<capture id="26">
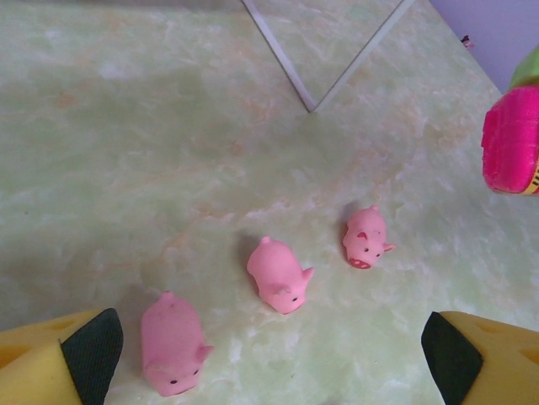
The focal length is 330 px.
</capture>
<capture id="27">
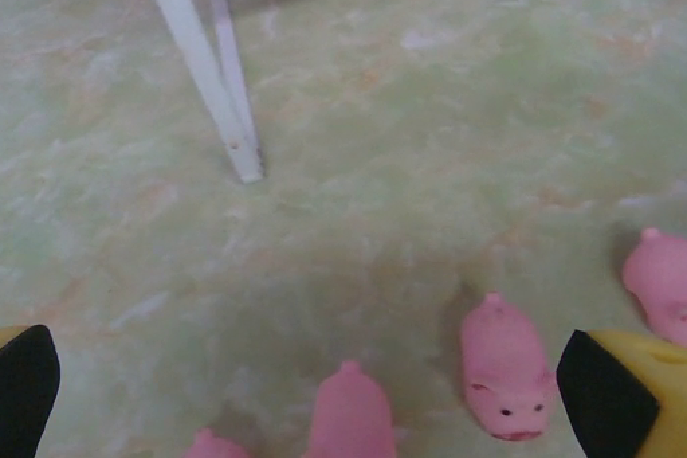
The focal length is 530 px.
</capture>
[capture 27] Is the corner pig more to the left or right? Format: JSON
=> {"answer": "right"}
